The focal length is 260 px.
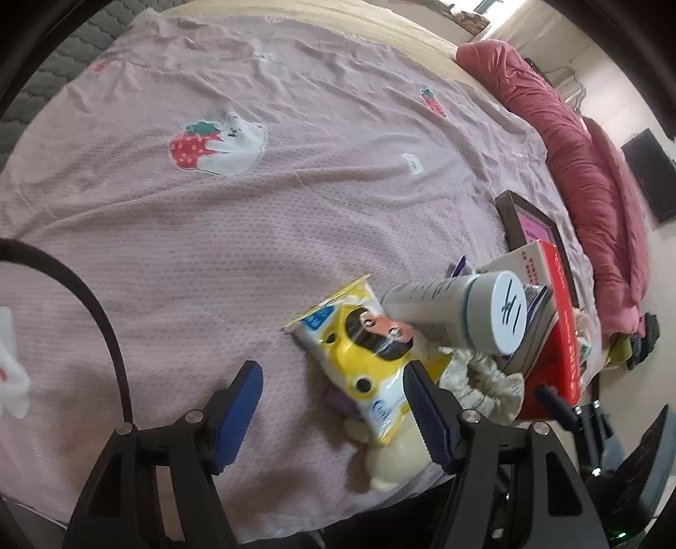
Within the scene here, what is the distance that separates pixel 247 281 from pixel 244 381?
8.0 cm

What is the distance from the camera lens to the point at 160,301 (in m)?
0.138

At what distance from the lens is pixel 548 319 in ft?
0.583

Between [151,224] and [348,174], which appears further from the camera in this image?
[348,174]

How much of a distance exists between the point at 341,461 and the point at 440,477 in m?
0.126

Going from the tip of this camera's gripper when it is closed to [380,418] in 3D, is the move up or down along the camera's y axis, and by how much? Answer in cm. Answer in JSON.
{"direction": "down", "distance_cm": 3.4}

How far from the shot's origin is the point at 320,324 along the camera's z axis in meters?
0.162

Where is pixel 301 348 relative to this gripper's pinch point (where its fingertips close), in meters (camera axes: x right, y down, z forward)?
(-0.022, 0.001, 0.036)

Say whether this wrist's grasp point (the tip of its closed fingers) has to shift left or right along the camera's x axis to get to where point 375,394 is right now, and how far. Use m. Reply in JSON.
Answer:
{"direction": "right", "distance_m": 0.022}

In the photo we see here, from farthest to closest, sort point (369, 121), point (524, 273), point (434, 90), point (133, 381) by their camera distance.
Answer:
point (434, 90) > point (369, 121) > point (524, 273) > point (133, 381)

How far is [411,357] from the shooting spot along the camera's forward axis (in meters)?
0.151

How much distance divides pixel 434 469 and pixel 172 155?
361 millimetres

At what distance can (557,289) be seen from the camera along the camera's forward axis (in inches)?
7.05

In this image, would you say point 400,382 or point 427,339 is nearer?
point 400,382

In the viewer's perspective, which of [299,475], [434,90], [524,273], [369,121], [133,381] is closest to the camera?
[133,381]

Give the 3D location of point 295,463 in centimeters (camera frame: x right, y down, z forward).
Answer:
(-2.5, 11.0, 14.2)

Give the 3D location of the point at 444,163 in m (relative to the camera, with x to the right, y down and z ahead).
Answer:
(0.149, -0.180, 0.300)

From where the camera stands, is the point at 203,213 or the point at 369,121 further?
the point at 369,121

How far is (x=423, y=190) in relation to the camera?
26.2cm

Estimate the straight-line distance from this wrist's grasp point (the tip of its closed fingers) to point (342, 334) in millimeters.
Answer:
30

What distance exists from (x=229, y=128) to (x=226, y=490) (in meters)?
0.291

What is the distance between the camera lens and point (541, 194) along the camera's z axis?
0.429 metres

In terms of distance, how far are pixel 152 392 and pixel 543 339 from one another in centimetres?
31.2

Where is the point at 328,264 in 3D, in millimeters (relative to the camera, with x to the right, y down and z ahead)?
(-5, -22, 190)

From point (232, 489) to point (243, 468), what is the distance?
20 mm

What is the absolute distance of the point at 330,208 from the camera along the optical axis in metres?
0.201

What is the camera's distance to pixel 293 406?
15.3 cm
